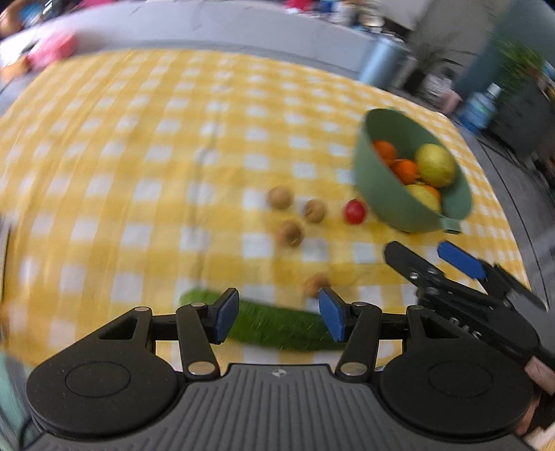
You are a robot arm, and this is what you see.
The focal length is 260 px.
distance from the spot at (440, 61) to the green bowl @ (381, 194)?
2102 mm
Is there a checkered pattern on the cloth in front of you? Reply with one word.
Yes
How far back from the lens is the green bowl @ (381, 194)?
280 mm
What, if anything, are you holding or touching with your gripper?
Possibly the dark green cucumber-like object
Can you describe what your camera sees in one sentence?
A black gripper is over a table with a yellow and white checkered cloth, where a dark green cucumber-like object, several small round brownish items, a small red one and a green bowl of fruit-like items are laid out.
